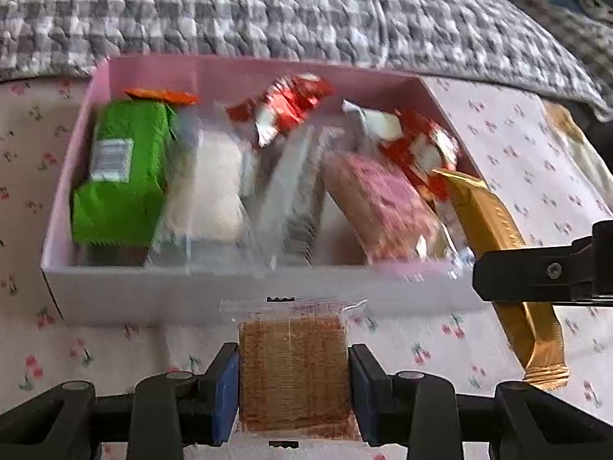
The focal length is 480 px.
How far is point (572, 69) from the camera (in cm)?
48.0
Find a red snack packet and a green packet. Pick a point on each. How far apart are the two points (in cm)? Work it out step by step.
Red snack packet: pixel (289, 100), depth: about 29.9 cm
Green packet: pixel (115, 210), depth: about 23.3 cm
Offset across the image: about 11.7 cm
Depth offset = 29.9 - 23.3 = 6.6 cm
Distance = sqrt(offset across the image^2 + depth offset^2) = sqrt(11.7^2 + 6.6^2) = 13.4 cm
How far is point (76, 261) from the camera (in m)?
0.24
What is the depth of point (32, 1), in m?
0.32
